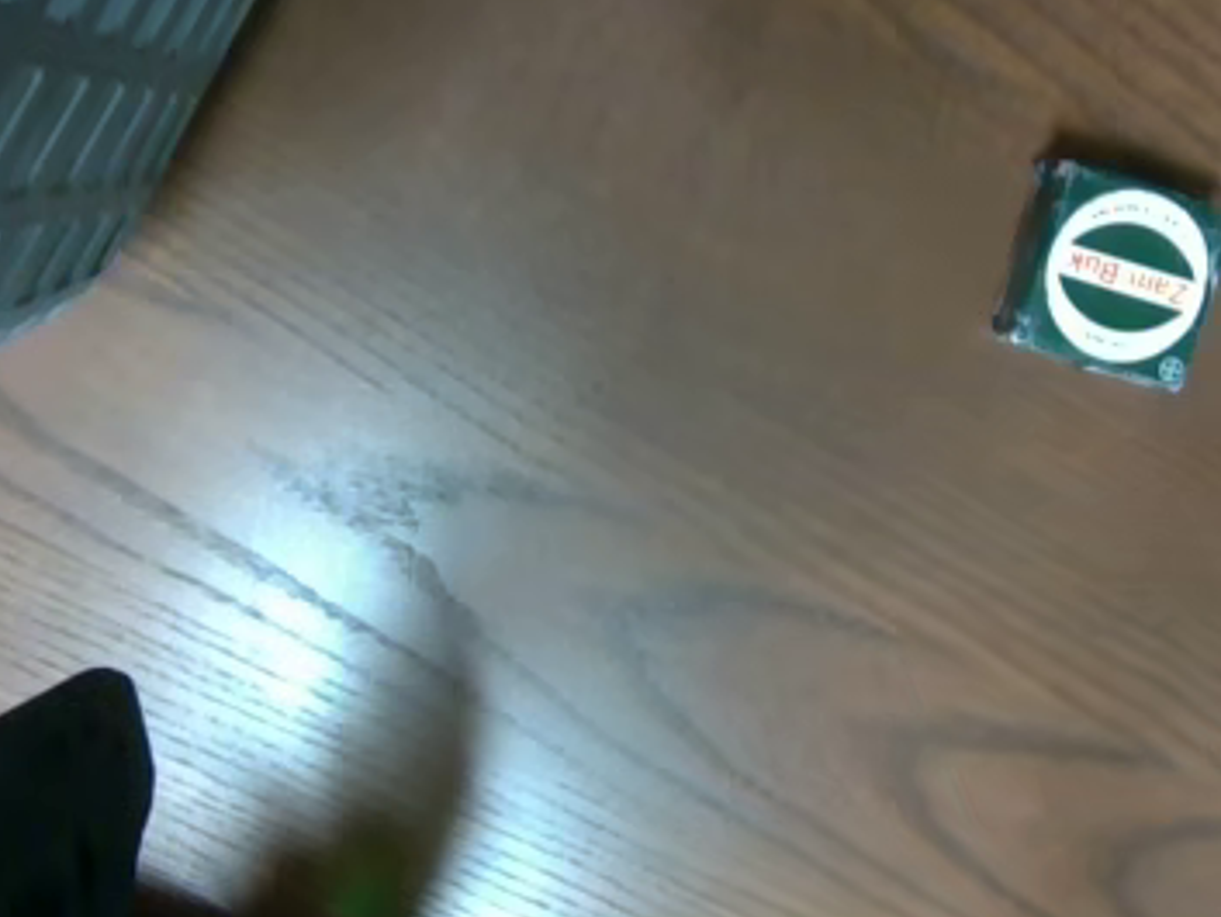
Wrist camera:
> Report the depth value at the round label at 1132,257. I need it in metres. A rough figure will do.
0.36
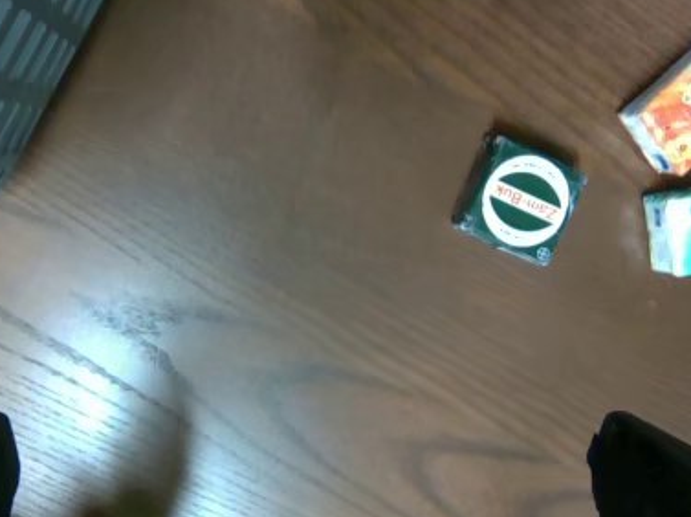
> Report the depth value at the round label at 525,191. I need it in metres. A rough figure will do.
0.36
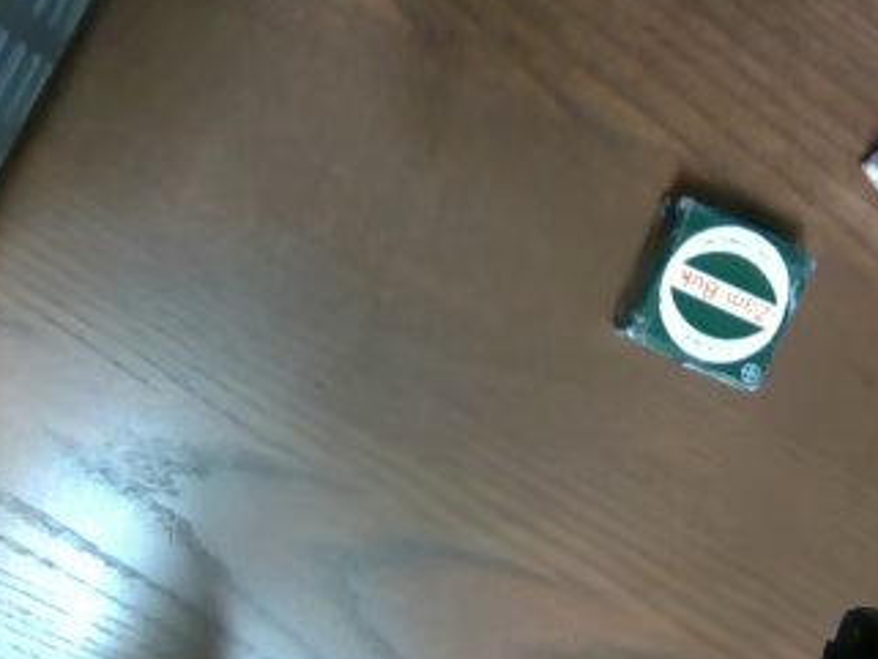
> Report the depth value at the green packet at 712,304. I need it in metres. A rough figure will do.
0.36
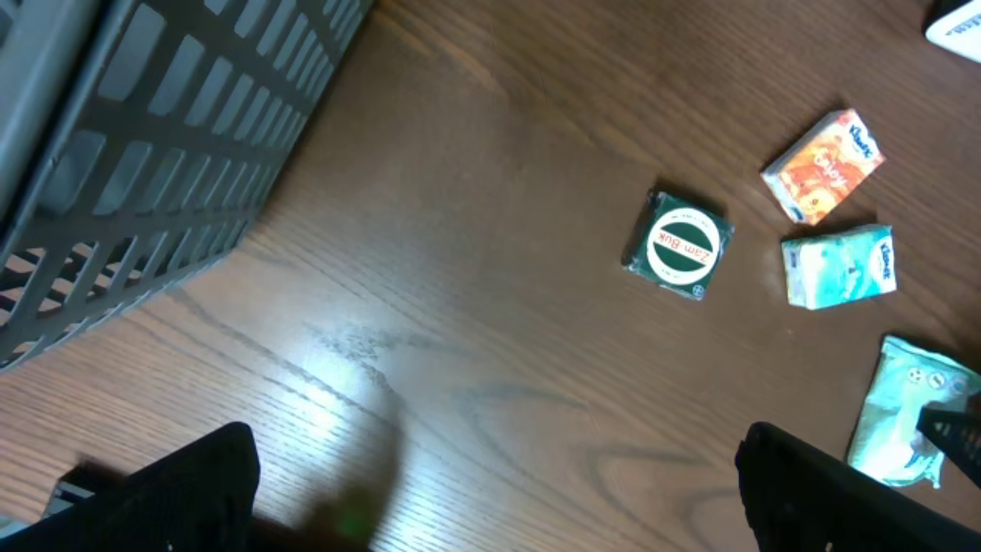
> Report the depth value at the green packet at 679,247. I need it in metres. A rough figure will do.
0.36
